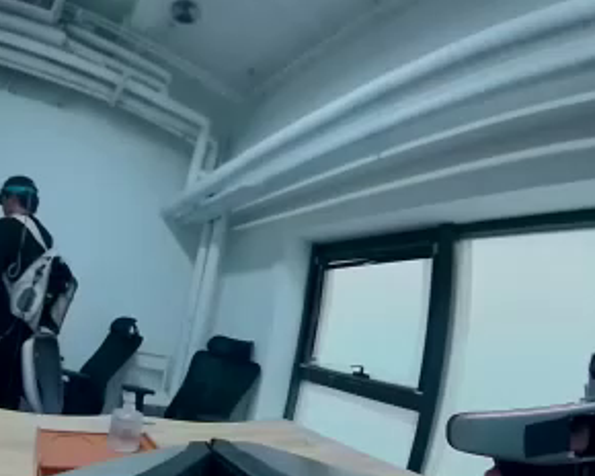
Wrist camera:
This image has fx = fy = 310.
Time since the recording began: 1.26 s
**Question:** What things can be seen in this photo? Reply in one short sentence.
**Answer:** There is a person wearing a bag, two dark office chairs, a clear bottle on a table, white pipes, a window and parts of a gripper.

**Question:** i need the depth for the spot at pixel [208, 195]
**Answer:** 2.38 m

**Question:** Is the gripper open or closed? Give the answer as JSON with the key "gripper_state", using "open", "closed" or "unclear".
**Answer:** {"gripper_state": "unclear"}

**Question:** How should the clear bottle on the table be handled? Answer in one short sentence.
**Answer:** Grip it gently around its body and keep it upright so that it doesn't tip or spill.

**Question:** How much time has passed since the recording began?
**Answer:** 1.26 seconds

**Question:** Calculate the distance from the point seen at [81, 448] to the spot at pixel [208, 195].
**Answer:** 2.14 m

